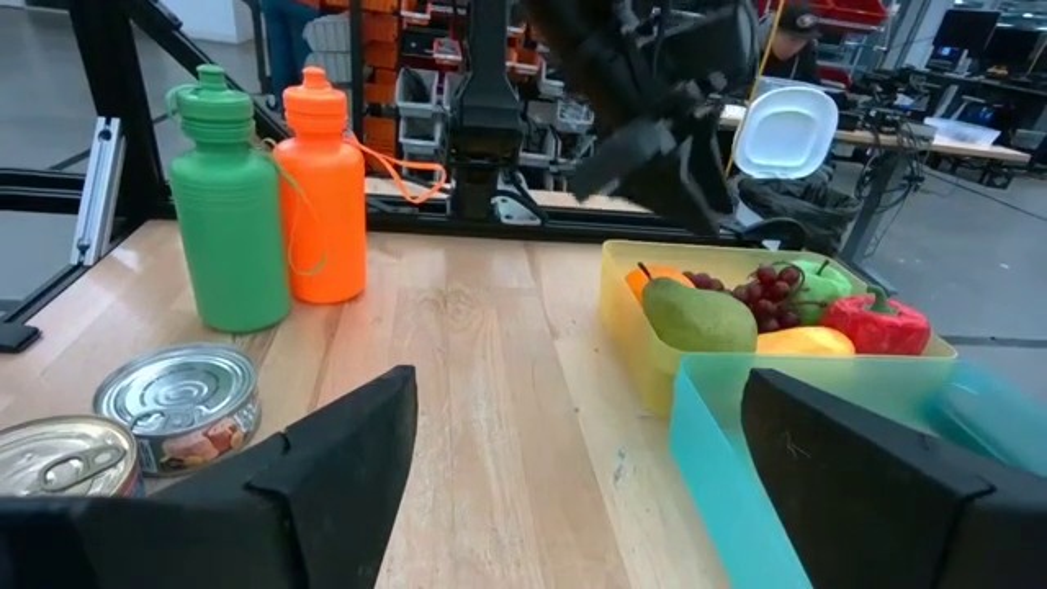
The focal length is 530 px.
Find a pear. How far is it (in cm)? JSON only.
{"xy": [699, 319], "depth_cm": 38.1}
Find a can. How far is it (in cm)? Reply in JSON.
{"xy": [180, 395], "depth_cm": 31.6}
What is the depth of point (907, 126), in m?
2.238
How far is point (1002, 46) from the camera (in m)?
4.102
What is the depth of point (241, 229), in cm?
38.7
